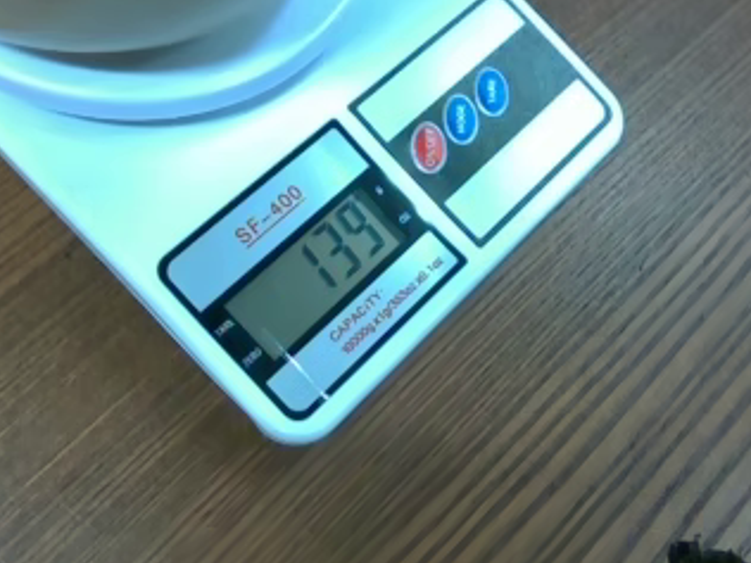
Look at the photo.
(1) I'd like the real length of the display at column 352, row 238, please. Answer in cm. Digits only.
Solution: 4.9
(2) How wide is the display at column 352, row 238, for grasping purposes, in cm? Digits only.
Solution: 1.9
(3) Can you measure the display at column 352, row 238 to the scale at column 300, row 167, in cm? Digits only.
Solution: 2.5
